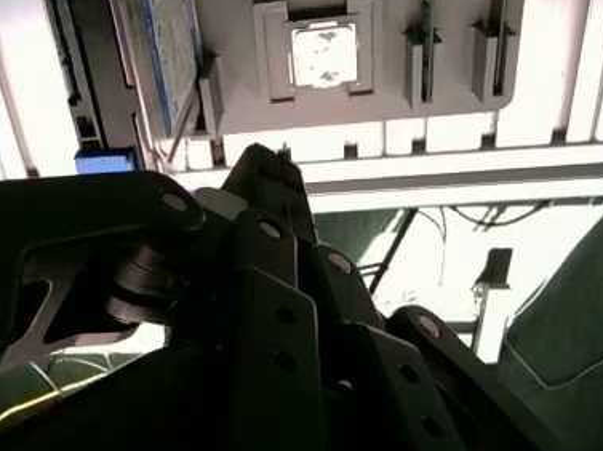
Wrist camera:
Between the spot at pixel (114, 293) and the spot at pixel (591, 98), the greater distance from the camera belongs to the spot at pixel (591, 98).
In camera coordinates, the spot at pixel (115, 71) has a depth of 198 mm.
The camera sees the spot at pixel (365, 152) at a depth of 389 mm.
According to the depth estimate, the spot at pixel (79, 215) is 95 mm from the camera.
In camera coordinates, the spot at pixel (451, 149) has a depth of 390 mm.
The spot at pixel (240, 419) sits 71 mm from the camera.
